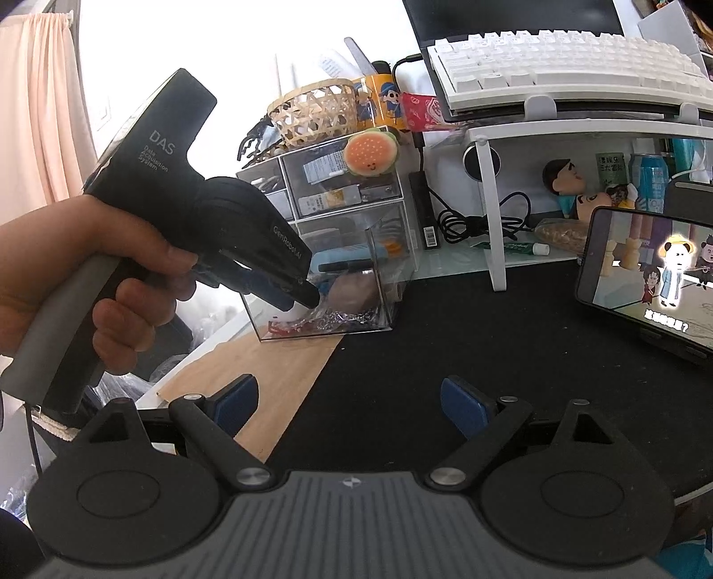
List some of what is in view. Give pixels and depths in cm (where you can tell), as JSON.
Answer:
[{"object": "keyboard", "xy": [556, 62], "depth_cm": 19.2}, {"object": "phone", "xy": [650, 271]}, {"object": "wicker basket", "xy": [316, 111], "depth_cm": 34.1}, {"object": "white monitor riser", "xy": [490, 196], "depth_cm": 25.4}, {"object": "burger plush", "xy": [369, 153], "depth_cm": 33.9}]

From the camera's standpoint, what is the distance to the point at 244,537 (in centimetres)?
3.9

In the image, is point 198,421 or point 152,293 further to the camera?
point 152,293

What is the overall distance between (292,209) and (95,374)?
0.341 meters

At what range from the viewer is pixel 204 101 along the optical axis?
14.4 cm

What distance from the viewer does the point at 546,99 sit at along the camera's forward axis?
0.196 meters

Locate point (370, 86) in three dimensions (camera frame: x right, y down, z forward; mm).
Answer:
(26, -296, 389)

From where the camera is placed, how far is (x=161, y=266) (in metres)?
0.144

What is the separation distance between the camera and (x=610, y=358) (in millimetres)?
158

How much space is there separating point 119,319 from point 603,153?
618 millimetres

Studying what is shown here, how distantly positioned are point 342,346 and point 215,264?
128 mm

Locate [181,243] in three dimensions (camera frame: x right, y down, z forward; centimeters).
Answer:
(-8.7, -2.9, 15.0)

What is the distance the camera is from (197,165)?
0.603m

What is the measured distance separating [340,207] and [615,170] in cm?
43.8

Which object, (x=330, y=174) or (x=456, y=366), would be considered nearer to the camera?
(x=456, y=366)

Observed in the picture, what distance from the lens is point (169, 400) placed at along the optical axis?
24.5 centimetres

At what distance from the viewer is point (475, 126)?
244mm

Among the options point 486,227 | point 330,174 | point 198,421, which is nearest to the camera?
point 198,421
